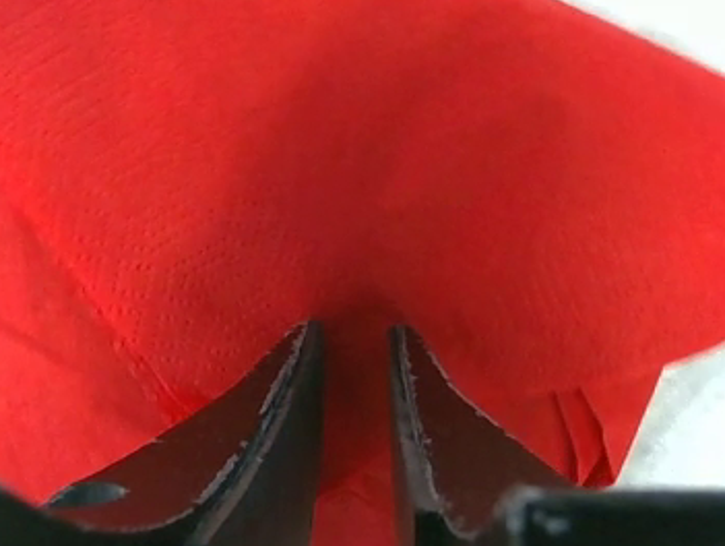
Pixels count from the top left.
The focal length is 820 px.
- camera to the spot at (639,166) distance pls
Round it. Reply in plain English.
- In camera coordinates, the spot at (639,166) has a depth of 0.14 m.
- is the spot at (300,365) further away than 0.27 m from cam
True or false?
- false
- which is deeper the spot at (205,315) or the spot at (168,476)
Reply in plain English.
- Of the two, the spot at (205,315) and the spot at (168,476), the farther is the spot at (205,315).
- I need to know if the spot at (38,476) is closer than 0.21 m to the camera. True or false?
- true
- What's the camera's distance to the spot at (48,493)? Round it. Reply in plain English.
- The image puts the spot at (48,493) at a depth of 0.15 m.
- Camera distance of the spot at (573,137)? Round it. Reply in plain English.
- Looking through the camera, the spot at (573,137) is about 0.14 m away.
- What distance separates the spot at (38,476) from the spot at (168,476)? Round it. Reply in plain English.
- The 3D distance between the spot at (38,476) and the spot at (168,476) comes to 0.08 m.
